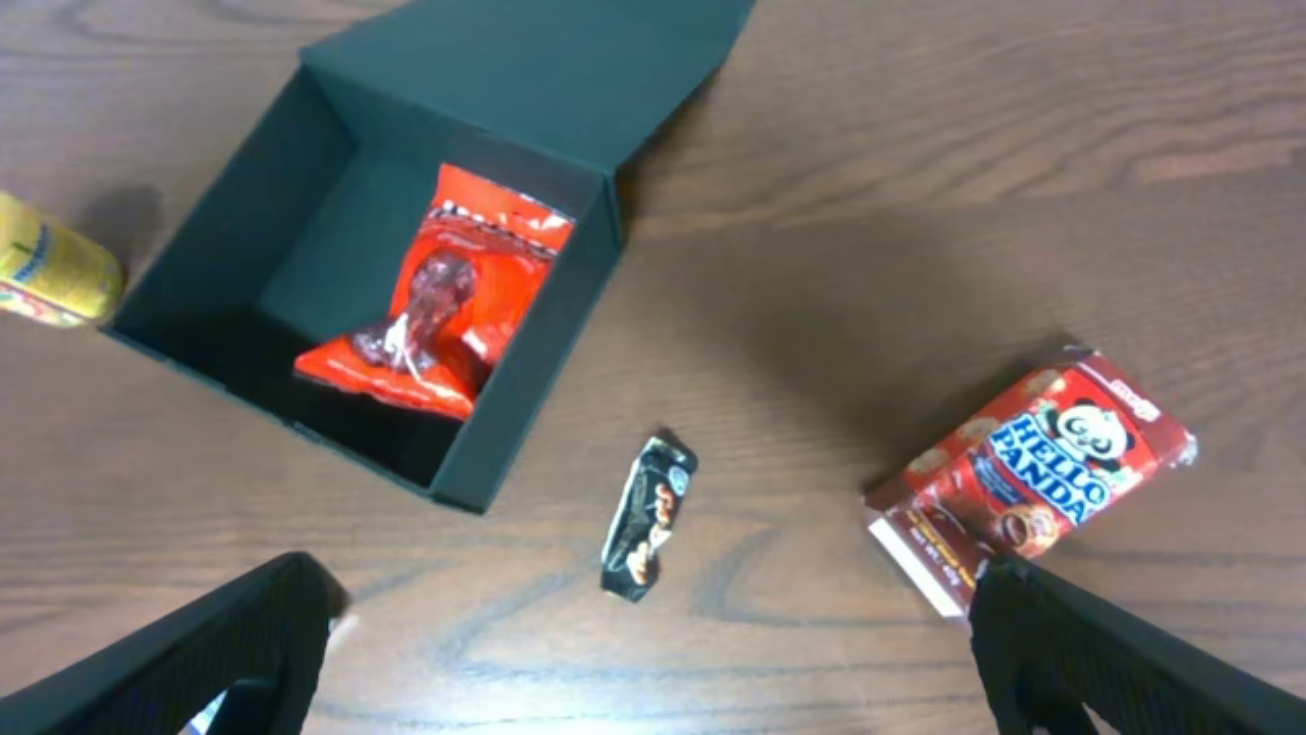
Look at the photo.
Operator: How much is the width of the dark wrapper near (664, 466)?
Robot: 3.0 centimeters, roughly.
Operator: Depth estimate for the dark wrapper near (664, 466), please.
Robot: It's roughly 35.0 centimeters from the lens.
